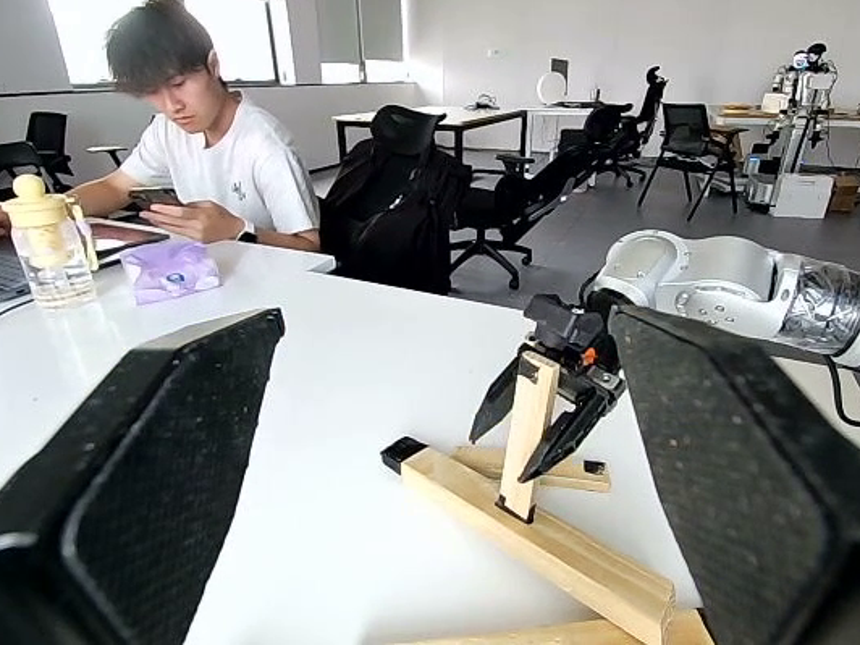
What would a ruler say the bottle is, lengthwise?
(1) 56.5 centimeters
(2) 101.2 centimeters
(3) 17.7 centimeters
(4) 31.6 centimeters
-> (3) 17.7 centimeters
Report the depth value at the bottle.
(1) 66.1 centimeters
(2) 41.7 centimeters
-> (1) 66.1 centimeters
